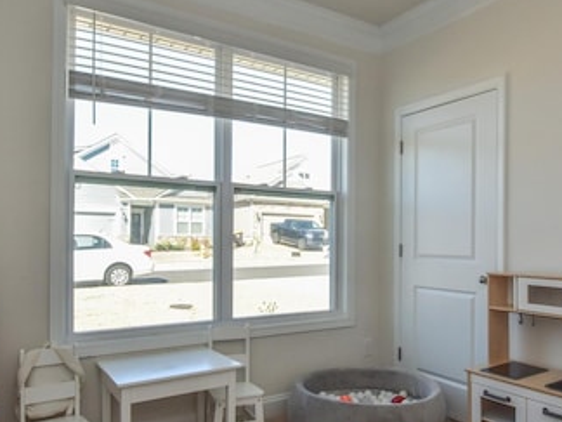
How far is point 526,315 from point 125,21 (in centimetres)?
285

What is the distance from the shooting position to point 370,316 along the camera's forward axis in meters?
3.85

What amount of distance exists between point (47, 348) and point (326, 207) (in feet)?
6.71

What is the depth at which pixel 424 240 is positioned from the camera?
138 inches

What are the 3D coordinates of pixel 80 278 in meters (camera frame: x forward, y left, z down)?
(2.96, 1.11, 0.39)

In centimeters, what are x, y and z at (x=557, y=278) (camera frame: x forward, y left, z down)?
(236, -139, 34)

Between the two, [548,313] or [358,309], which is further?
[358,309]

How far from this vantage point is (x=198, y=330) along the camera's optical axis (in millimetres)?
3224

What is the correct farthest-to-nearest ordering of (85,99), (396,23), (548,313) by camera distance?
(396,23)
(85,99)
(548,313)

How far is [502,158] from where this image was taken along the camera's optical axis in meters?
2.93

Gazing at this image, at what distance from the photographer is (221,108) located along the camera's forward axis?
335cm

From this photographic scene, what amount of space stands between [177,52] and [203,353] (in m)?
1.84

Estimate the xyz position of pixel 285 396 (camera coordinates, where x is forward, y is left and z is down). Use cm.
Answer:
(342, -4, 129)

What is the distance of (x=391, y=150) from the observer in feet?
12.7

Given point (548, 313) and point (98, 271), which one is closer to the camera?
point (548, 313)

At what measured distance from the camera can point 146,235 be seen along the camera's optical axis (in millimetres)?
3167

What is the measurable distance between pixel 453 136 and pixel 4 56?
262cm

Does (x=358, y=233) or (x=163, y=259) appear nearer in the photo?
(x=163, y=259)

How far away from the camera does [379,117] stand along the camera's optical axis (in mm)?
3978

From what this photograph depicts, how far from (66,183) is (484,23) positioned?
2.67 meters

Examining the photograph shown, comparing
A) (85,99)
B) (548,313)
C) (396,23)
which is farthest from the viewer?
(396,23)

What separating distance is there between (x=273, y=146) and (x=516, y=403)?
7.37 ft

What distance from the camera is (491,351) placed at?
276 cm
